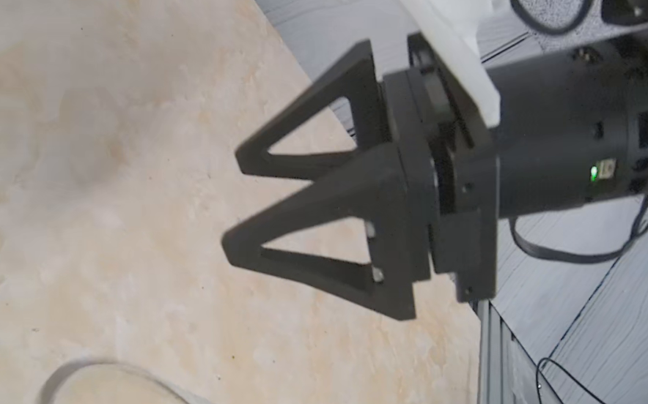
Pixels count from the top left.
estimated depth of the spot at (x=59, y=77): 30 centimetres
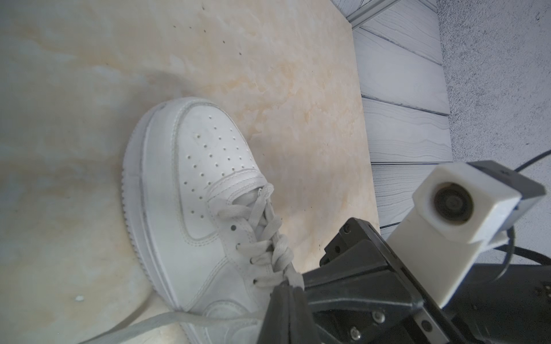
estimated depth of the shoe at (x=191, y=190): 13 centimetres
